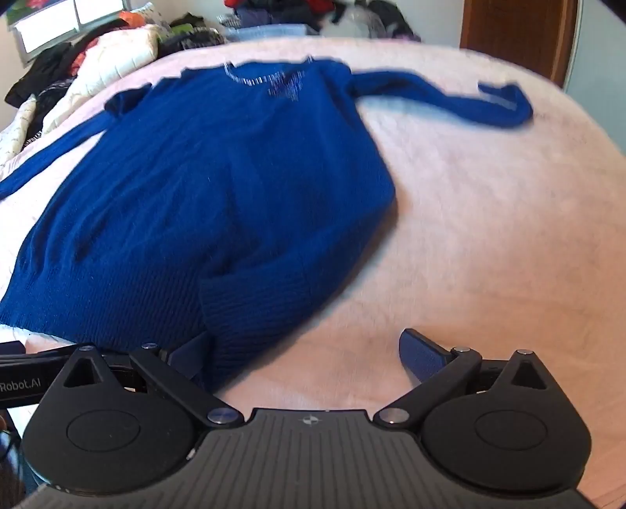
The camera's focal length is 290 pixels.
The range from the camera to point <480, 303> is 14.8 cm.
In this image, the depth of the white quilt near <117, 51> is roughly 55.0 cm.
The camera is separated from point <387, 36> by 146.8 cm.
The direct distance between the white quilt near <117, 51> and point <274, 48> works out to 51.7 cm.
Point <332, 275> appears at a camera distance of 16.0 cm.
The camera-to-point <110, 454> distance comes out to 3.6 cm.
